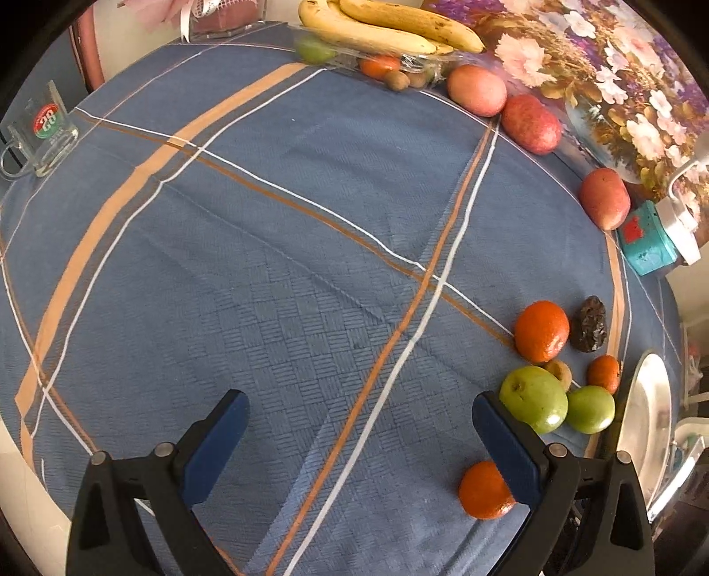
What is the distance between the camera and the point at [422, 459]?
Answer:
0.128 m
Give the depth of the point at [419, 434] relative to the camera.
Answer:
0.132 m
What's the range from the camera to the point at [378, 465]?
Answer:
0.123 m
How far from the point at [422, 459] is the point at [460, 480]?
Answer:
0.031 m
